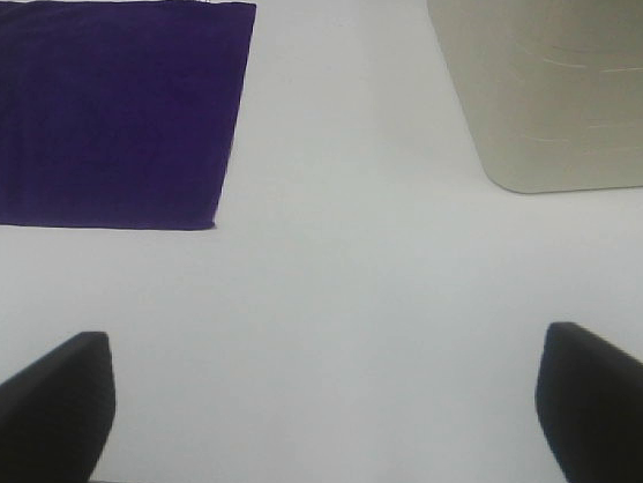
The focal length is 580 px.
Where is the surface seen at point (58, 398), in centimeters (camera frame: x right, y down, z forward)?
(-4.4, 2.6, 9.9)

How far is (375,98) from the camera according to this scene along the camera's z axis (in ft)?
1.68

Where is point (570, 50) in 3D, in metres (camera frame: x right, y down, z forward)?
(0.143, -0.109, 0.329)

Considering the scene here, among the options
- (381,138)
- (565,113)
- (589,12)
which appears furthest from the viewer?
(381,138)

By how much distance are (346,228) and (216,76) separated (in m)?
0.21

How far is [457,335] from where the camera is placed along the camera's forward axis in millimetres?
370

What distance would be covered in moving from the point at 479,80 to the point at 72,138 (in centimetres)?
33.6

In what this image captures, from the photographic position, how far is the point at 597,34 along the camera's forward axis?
317 mm

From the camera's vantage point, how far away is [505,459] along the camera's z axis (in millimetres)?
326

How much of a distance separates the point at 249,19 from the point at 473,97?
259mm

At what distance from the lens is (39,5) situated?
0.60 meters

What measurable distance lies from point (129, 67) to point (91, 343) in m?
0.48

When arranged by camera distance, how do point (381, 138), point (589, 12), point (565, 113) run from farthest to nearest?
point (381, 138)
point (565, 113)
point (589, 12)

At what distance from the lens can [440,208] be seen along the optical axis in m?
0.44

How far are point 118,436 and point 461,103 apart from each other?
37.1 cm

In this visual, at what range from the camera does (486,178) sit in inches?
17.94

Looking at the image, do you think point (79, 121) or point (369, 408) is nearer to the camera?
point (369, 408)

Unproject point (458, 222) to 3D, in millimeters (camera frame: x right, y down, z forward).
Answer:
(102, -14, 427)

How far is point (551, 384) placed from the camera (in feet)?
0.38

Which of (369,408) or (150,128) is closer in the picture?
(369,408)

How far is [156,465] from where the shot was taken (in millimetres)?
325

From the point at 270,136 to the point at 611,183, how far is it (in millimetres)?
268

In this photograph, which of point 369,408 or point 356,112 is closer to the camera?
point 369,408
